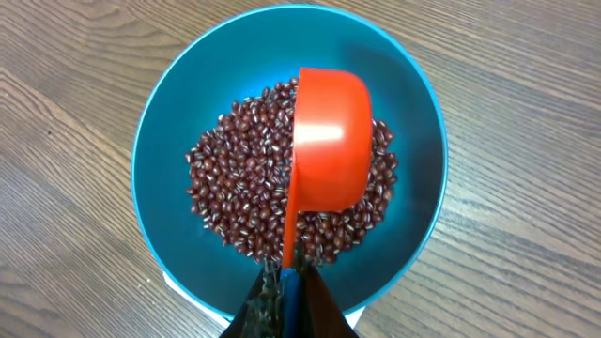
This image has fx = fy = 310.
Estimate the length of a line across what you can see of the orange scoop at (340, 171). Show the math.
Real size: about 3.0 cm
Endpoints: (292, 167), (367, 174)
Size in the image = sqrt((367 - 292)^2 + (174 - 167)^2) = 75 px
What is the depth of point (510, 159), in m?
0.226
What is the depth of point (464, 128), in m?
0.235
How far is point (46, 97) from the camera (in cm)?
32.8
